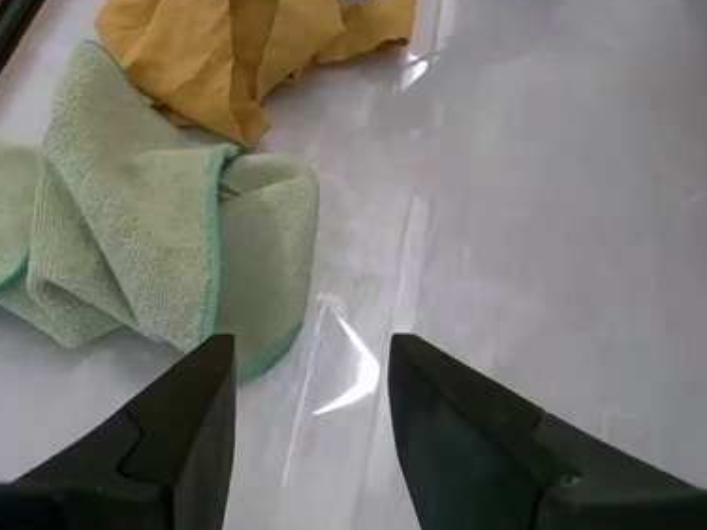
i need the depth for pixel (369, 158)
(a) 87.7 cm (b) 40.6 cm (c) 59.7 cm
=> b
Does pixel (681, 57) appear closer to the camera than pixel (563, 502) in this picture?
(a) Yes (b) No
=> b
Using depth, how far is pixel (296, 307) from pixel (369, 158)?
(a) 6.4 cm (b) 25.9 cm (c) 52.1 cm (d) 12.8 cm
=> d
